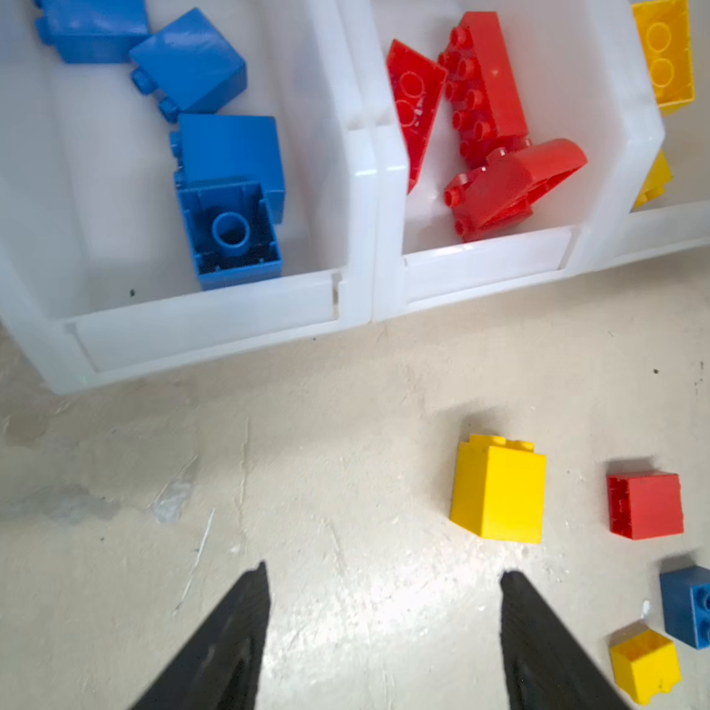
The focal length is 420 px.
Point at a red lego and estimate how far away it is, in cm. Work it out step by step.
Location: (644, 496)
Endpoints: (609, 508), (681, 503)
Span in pixels = sqrt((681 - 609)^2 + (508 - 503)^2) = 72 px
Actual span ≈ 4.1 cm
Depth = focal length * actual span / span in pixels = 420 * 4.1 / 72 = 23.9 cm
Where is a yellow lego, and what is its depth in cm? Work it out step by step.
Location: (500, 467)
Endpoints: (455, 483), (543, 493)
Span in pixels = sqrt((543 - 455)^2 + (493 - 483)^2) = 89 px
Actual span ≈ 4.2 cm
Depth = focal length * actual span / span in pixels = 420 * 4.2 / 89 = 19.8 cm
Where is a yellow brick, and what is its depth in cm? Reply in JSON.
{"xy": [676, 86], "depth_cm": 21.8}
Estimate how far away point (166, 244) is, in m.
0.188
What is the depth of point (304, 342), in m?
0.204
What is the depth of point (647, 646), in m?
0.228
